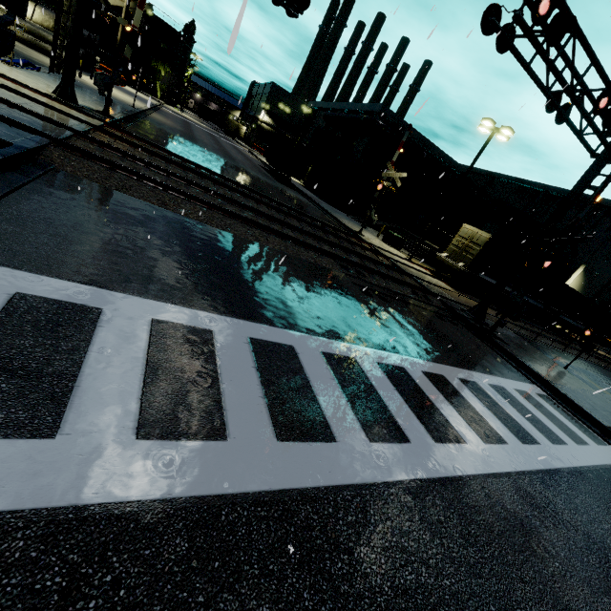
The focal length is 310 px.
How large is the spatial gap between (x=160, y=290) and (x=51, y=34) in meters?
41.8

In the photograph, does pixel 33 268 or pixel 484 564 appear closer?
pixel 484 564

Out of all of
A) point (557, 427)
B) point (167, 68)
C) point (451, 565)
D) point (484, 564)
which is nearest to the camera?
point (451, 565)

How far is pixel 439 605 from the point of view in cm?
267

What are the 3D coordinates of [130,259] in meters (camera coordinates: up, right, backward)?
(0.78, -2.96, -5.16)

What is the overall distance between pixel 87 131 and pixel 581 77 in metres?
15.9

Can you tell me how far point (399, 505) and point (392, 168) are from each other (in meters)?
21.3

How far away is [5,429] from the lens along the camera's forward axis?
2.28 m

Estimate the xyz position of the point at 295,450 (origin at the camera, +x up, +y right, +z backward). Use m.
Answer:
(-1.60, -0.11, -3.38)

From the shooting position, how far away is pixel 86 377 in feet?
9.66

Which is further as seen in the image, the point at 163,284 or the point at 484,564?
the point at 163,284

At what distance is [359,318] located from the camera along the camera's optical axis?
7.96 metres

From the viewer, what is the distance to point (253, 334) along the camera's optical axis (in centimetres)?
496

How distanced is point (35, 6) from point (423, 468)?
49734 millimetres

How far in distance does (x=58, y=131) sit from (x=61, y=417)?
9.72 meters

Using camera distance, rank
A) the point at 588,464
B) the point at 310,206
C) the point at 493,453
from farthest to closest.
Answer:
the point at 310,206 > the point at 588,464 > the point at 493,453

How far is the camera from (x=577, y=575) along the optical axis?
12.4 ft

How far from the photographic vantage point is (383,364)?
6293 mm

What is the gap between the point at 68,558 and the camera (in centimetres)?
187

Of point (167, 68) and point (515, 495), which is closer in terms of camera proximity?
point (515, 495)

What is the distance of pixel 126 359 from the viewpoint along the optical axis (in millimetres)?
3352

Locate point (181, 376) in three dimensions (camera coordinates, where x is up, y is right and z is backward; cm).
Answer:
(-82, -142, -351)

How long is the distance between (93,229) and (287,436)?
4.95 meters
